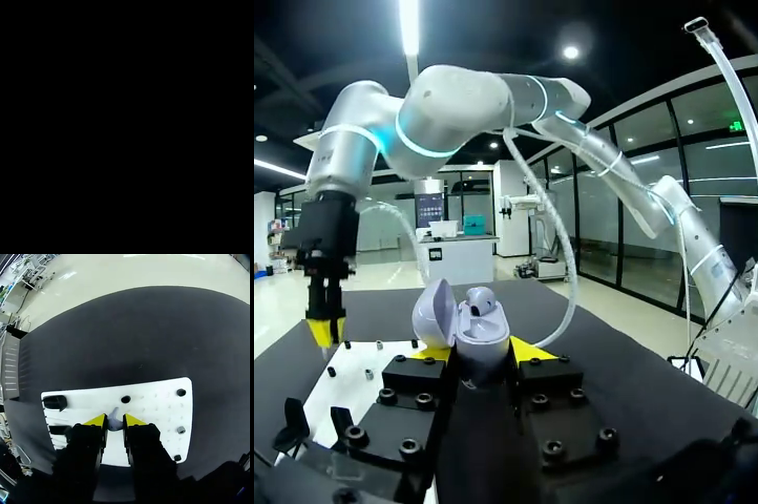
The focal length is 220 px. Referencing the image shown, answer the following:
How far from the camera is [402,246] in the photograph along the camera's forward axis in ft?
15.61

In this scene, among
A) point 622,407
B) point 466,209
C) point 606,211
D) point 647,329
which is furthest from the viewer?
point 466,209

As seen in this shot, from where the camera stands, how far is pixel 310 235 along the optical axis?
0.17 m

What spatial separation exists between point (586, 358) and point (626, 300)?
2333 millimetres

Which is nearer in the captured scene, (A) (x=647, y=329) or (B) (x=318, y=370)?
(B) (x=318, y=370)

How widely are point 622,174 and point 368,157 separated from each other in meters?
0.54

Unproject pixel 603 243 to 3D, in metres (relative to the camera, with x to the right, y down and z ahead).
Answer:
(1.430, -0.135, 3.037)

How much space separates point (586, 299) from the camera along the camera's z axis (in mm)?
2338

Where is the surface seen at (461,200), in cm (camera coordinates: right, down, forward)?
(-100.6, -116.5, 488.3)

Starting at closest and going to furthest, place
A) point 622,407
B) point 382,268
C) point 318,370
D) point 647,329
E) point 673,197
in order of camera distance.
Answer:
point 622,407
point 318,370
point 673,197
point 647,329
point 382,268

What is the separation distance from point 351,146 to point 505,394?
0.35 m

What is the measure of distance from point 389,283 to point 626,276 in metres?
3.28

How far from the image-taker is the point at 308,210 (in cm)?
18.0

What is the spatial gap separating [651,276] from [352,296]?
8.945ft

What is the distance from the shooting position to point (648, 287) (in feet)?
7.21

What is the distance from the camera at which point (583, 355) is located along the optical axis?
29.5cm

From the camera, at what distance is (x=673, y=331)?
1373mm

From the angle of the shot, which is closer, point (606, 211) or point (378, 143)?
point (378, 143)

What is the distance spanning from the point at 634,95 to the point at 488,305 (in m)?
3.02

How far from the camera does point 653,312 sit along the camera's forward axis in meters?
1.80

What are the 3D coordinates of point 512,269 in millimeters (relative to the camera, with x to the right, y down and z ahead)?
(115, 291, 3729)

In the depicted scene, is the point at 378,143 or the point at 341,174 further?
the point at 378,143

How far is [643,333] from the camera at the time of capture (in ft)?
4.74
